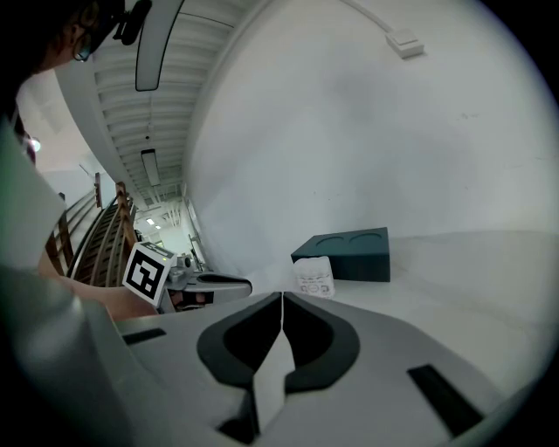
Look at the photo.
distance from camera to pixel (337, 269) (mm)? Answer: That's 283 mm.
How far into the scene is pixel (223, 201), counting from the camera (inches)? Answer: Its depth is about 44.9 in.
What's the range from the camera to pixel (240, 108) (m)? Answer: The camera is 0.627 m from pixel (240, 108).
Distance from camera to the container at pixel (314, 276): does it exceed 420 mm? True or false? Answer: false
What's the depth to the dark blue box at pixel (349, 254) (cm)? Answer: Looks like 25.5 cm.
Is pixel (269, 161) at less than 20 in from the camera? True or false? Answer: false
